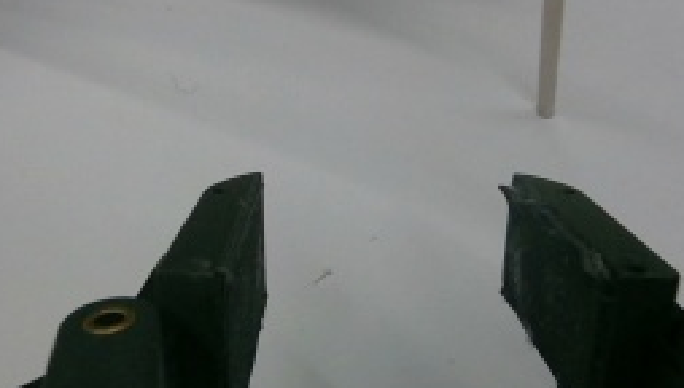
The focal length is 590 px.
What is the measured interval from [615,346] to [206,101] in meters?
0.177

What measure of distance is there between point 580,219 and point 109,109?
183 millimetres

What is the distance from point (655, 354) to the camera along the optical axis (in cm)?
7.0

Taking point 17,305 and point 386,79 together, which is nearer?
point 17,305

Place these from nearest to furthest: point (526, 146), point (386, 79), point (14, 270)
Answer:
point (14, 270), point (526, 146), point (386, 79)

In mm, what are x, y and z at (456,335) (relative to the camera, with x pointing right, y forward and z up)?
(30, 156, -37)

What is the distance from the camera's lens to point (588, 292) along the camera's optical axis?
0.072 meters

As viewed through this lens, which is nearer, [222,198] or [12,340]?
[222,198]

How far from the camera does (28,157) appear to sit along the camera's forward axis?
201 mm

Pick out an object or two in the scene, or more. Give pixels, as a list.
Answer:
- thin metal pin (550,14)

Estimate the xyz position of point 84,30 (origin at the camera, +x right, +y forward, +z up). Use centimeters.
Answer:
(-11.0, 24.7, 7.0)

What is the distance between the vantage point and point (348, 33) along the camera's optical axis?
0.240 metres

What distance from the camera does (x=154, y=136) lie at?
206 millimetres

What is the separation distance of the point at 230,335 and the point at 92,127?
161mm

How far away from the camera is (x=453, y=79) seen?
0.220 meters

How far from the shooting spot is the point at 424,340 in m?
0.155

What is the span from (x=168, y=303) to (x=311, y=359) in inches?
3.44

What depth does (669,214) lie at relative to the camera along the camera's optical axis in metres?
0.179
